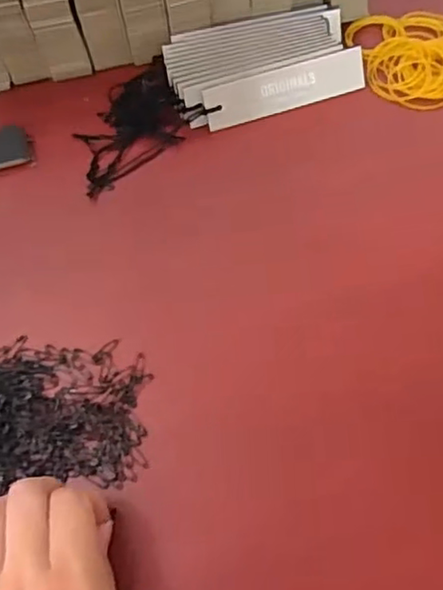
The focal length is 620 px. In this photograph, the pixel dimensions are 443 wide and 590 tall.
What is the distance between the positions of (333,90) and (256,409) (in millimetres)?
250

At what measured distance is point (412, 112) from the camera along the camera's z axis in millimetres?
458

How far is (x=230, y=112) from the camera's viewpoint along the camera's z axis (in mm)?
454

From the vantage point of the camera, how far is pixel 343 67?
457 mm

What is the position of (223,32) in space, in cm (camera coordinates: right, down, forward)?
(0.2, -20.8, 47.7)

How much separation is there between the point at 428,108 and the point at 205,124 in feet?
0.553

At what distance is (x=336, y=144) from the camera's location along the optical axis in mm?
457

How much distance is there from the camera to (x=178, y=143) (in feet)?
1.486

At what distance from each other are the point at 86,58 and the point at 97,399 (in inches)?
11.16

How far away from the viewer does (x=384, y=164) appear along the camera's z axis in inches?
17.47

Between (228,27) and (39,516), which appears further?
(228,27)

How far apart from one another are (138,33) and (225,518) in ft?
1.176

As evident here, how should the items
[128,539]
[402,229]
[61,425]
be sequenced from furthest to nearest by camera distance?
[402,229] → [61,425] → [128,539]

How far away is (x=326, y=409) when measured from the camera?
0.364m

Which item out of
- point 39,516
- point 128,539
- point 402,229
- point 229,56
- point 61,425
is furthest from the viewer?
point 229,56

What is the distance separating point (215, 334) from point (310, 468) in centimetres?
9.6

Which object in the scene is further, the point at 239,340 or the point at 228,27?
the point at 228,27

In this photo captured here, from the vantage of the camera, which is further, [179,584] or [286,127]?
[286,127]

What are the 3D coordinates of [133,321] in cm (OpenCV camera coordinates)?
(-5.4, 1.6, 38.6)

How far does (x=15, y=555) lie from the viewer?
0.277 m

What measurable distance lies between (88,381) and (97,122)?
21.0cm

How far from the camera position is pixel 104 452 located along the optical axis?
1.136 feet

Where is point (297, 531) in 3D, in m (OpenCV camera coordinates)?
(0.040, 0.124, 0.335)
